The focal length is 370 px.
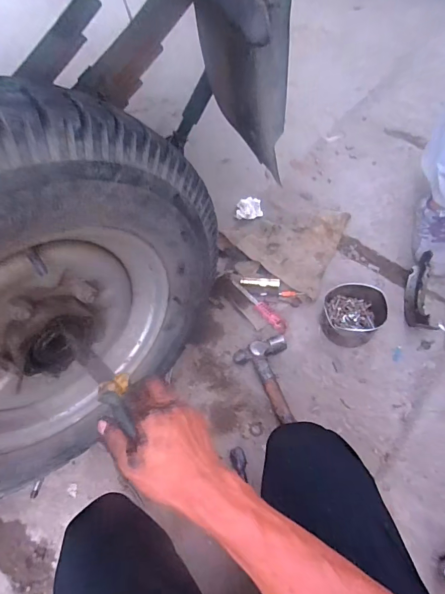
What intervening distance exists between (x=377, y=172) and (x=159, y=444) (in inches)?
42.36

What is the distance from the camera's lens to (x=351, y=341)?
0.827 metres

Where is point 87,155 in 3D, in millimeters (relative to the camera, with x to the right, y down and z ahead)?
(-121, -127, 335)

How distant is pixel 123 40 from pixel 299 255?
1.992 ft

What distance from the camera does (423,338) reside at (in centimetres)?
86.8

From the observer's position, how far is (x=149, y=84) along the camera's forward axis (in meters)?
1.192

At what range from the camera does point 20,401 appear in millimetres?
503

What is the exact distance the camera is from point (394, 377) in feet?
2.776

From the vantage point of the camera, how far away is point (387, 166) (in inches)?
44.68

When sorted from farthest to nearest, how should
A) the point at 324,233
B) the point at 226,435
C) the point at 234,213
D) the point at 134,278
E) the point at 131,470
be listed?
the point at 234,213 → the point at 324,233 → the point at 226,435 → the point at 134,278 → the point at 131,470

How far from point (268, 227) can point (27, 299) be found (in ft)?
2.307

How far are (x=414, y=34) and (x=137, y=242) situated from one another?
1624 millimetres

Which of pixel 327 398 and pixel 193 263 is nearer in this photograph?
pixel 193 263

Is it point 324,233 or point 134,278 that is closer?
point 134,278

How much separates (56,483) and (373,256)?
92.0cm

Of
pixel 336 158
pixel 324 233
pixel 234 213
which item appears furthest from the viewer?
pixel 336 158

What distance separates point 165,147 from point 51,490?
2.403 feet

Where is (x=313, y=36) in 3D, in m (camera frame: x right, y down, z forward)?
(0.361, -1.032, 1.484)

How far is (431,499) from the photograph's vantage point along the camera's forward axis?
0.712 m

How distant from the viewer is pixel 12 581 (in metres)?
0.696

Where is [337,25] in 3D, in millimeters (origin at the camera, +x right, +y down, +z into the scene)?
(464, -1099, 1516)

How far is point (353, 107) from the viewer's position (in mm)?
1271

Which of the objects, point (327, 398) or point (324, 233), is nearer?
point (327, 398)
